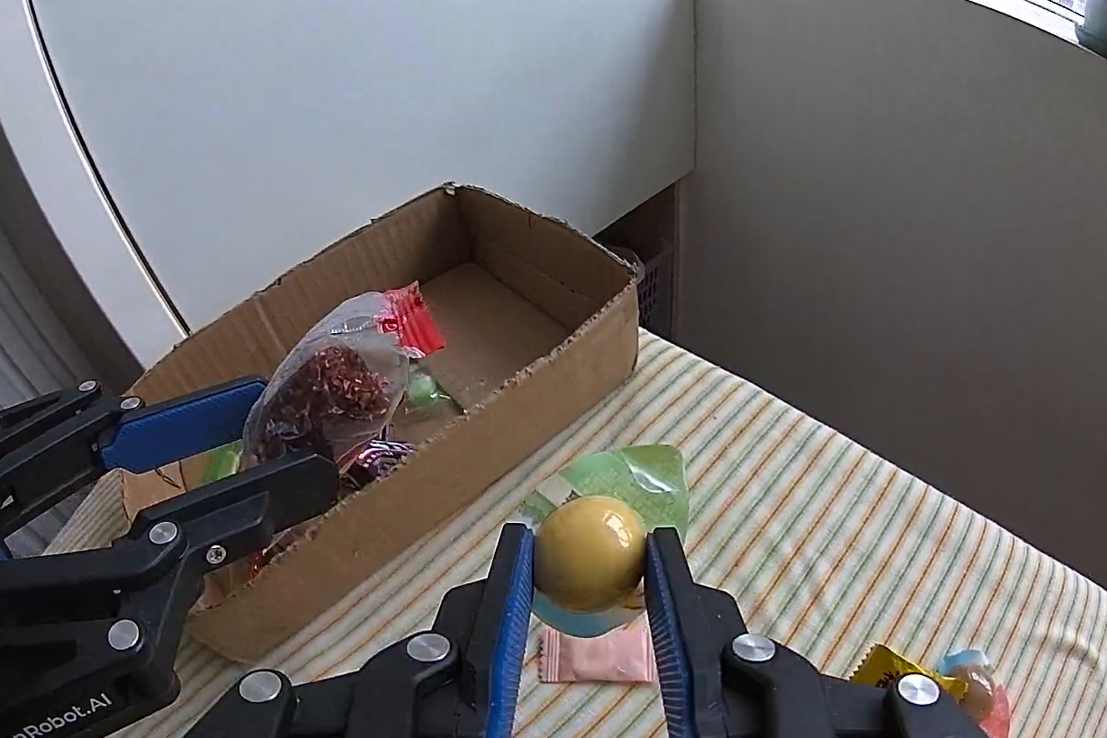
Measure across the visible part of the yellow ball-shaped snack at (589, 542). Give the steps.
True size ≈ 2.5 cm
Edges: (589, 496), (589, 610)
Size in pixels = 610 − 496 = 114 px
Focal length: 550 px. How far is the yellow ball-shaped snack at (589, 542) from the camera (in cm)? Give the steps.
Distance from the camera = focal length × true size ÷ size in pixels = 550 × 2.5 ÷ 114 = 12.1 cm
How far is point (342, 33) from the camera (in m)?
0.291
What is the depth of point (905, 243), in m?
0.547
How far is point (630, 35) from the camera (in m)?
0.490
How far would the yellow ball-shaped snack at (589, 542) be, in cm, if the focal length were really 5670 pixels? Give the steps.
Distance from the camera = focal length × true size ÷ size in pixels = 5670 × 2.5 ÷ 114 = 124.3 cm
